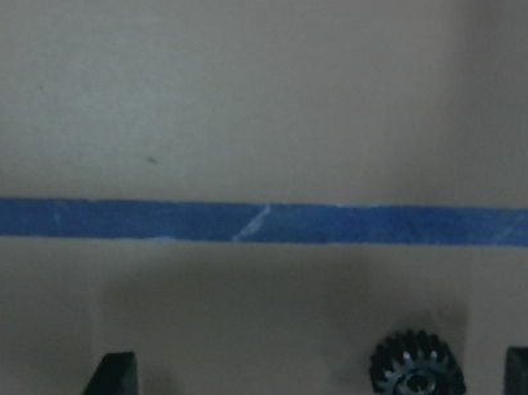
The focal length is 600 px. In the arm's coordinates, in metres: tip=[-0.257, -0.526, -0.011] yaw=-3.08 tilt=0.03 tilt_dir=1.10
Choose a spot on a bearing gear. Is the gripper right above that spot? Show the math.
Bearing gear: pixel (415, 372)
Going straight down, the gripper lands at: (316, 364)
Offset right in the picture ≈ 0.023 m
Offset up in the picture ≈ 0.005 m
Picture right, in the arm's axes = (cos(yaw), sin(yaw)) = (cos(-3.08), sin(-3.08)) = (-0.998, -0.062)
Picture up, in the arm's axes = (-sin(yaw), cos(yaw)) = (0.062, -0.998)
Move = offset right * picture right + offset up * picture up = 0.023 * (-0.998, -0.062) + 0.005 * (0.062, -0.998) = (-0.023, -0.006) m
New position = tip + move = (-0.257, -0.526) + (-0.023, -0.006) = (-0.280, -0.532) m
Length of the move = sqrt((-0.023)^2 + (-0.006)^2) = 0.024 m
Lined up (within 0.02 m)? 0.024 >= 0.02, so no
